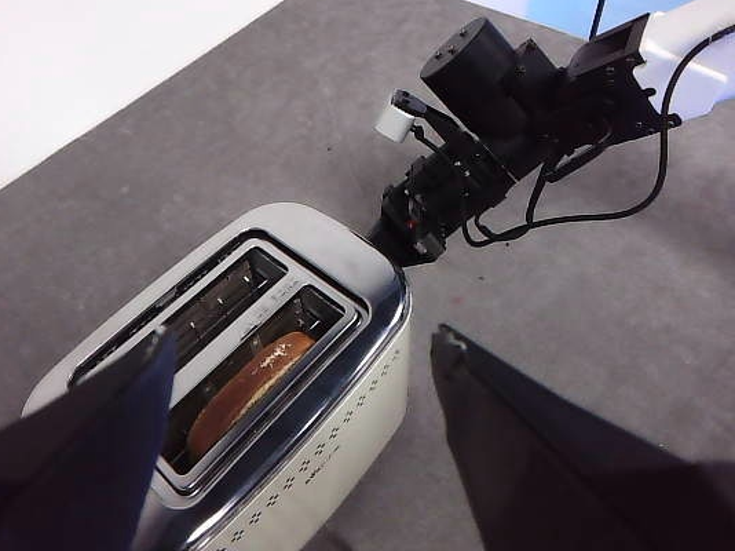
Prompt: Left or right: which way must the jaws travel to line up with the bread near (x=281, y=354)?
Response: left

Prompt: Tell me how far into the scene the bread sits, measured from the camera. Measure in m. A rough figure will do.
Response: 0.39

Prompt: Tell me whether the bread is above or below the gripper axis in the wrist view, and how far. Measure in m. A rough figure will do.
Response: 0.14 down

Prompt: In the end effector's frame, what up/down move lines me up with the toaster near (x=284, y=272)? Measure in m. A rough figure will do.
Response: 0.12 down

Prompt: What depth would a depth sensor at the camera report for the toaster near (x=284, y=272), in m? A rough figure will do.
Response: 0.44

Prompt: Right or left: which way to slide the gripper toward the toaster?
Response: left

